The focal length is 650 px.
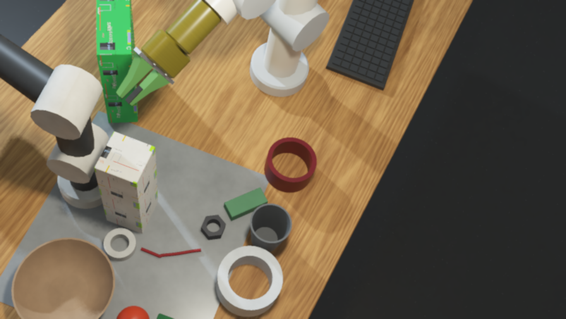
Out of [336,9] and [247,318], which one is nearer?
[247,318]

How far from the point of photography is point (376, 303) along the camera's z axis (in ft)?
6.278

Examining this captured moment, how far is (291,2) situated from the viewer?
110.7 centimetres

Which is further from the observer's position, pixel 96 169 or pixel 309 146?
pixel 309 146

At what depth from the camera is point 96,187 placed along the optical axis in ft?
3.713

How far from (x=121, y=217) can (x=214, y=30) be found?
1.556 feet

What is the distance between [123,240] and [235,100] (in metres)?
0.358

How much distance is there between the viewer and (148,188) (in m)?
1.053

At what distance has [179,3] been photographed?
1386 millimetres

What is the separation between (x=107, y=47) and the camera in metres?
1.047

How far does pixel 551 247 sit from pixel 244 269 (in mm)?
1329

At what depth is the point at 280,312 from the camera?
1.118 metres

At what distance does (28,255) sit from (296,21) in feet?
1.950

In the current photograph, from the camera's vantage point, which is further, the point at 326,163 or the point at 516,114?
the point at 516,114

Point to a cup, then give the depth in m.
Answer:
(270,226), 1.176 m

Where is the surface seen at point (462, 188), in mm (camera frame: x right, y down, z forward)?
(593, 95, 2136)

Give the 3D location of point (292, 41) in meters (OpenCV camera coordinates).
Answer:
(0.016, -0.208, 1.144)

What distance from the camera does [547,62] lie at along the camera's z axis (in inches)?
96.02

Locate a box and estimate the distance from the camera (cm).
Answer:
[127, 181], 96.1 cm
